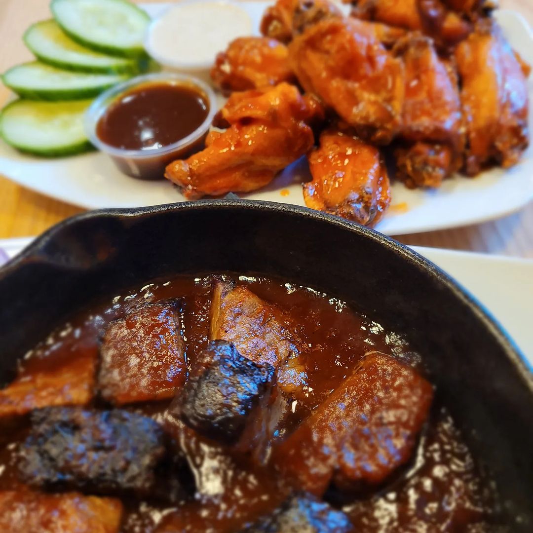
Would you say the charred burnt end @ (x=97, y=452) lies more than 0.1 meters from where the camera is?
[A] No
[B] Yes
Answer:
B
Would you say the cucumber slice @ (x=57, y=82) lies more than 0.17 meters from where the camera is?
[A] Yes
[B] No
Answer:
A
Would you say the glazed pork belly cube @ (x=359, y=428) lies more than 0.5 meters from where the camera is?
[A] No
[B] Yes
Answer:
A
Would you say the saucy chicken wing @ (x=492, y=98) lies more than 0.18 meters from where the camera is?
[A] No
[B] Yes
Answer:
B
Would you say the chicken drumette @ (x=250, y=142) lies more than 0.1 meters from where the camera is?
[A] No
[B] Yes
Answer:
B
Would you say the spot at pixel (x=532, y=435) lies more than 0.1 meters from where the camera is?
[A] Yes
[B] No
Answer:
A
